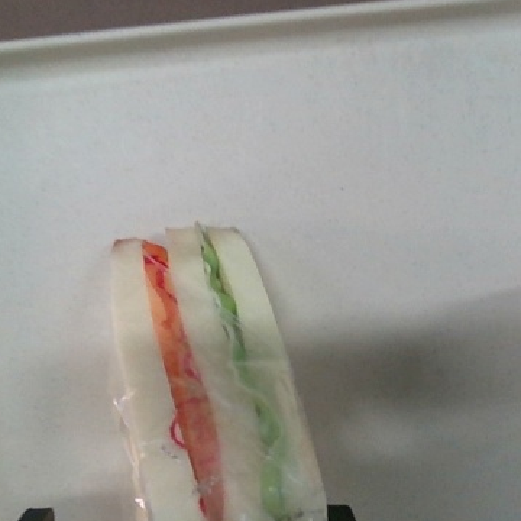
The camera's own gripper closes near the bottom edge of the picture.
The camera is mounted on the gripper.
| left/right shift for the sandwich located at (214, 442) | 9 millimeters to the right |
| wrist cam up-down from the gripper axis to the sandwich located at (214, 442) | 27 millimeters up |
